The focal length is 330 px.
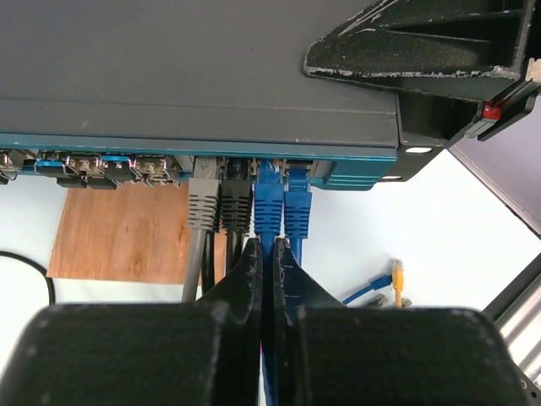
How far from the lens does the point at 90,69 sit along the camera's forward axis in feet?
0.477

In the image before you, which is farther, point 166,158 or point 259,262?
point 166,158

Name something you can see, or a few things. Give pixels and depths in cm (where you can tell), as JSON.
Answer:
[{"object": "wooden board", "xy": [127, 233], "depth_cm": 42.9}, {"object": "blue plug", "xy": [268, 207], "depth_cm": 13.9}, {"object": "blue cable", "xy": [270, 381]}]

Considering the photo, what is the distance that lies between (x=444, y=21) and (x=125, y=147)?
138 millimetres

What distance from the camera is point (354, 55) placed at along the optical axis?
0.138 m

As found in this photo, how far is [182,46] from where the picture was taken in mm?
149

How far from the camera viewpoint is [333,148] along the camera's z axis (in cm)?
13.8

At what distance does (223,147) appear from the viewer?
137mm

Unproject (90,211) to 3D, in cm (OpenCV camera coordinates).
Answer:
(-24.2, 0.8, 43.5)

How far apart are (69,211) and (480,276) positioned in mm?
546

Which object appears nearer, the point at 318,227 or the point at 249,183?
the point at 249,183

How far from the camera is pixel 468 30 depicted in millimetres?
128

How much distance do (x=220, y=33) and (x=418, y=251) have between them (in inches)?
14.96

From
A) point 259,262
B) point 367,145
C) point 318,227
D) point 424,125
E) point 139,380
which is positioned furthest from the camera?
point 318,227

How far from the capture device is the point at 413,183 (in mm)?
459

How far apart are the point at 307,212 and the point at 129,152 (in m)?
0.082

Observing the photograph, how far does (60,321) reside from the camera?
0.109 feet

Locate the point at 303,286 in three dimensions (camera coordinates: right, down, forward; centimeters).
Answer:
(0.8, 2.2, 9.0)
